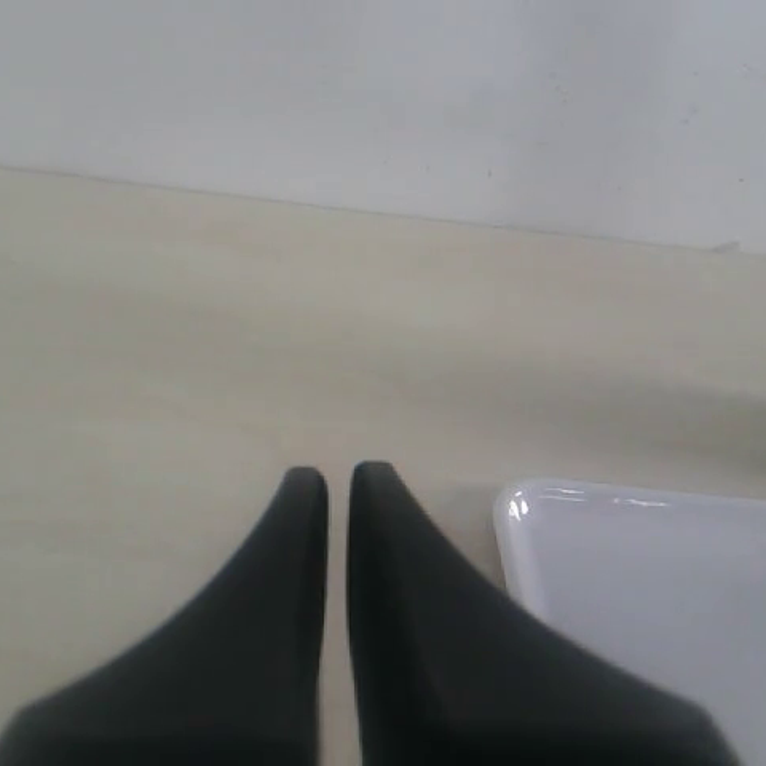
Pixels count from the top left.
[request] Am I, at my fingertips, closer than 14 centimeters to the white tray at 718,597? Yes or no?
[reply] No.
